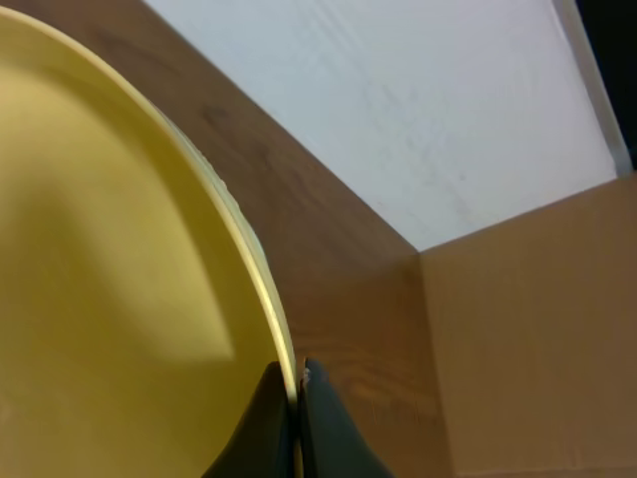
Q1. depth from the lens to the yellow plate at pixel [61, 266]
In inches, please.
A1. 4.3 in

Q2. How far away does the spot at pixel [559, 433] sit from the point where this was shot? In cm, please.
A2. 62.5 cm

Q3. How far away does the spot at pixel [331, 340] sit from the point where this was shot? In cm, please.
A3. 54.0 cm

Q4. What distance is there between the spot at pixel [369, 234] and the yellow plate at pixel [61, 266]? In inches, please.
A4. 26.2 in

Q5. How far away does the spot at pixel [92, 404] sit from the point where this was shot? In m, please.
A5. 0.118 m

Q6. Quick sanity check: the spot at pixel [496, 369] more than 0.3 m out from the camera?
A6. yes

